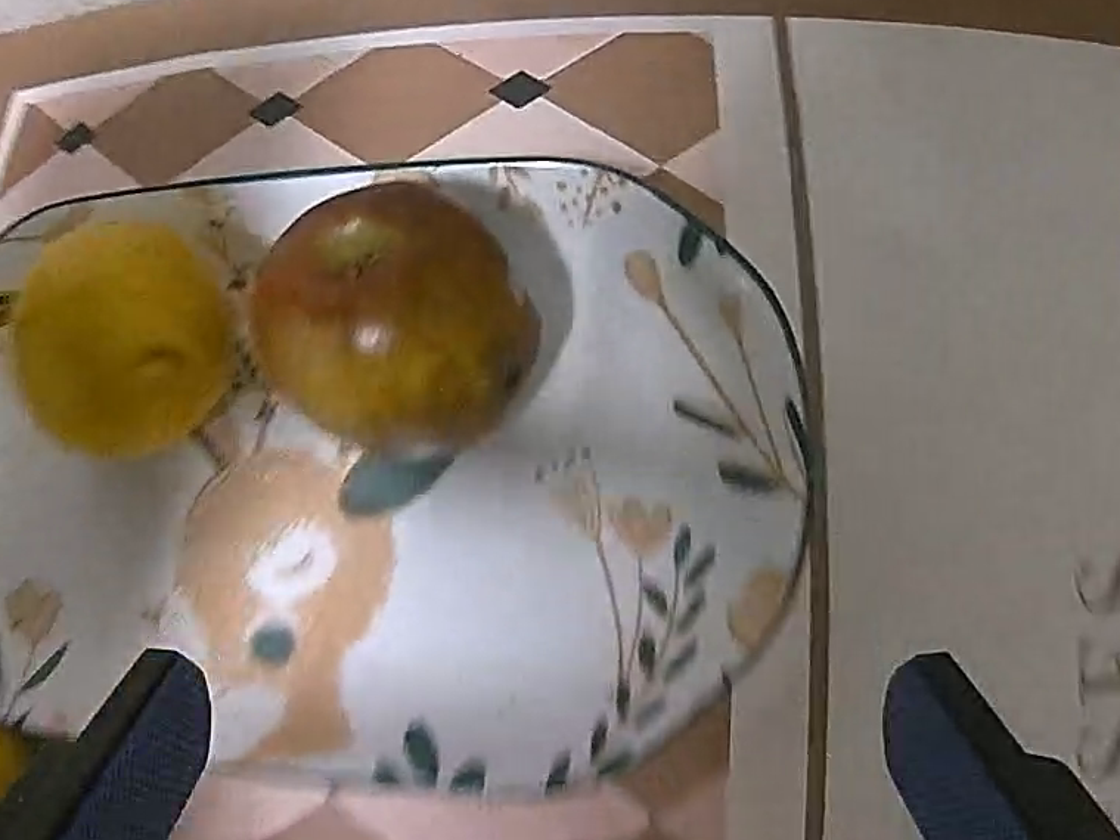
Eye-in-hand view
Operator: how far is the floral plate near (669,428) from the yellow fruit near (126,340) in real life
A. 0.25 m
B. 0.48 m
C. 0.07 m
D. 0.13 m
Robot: D
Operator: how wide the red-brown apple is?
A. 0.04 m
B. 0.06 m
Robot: B
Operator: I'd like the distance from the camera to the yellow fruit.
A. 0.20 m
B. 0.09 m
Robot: A
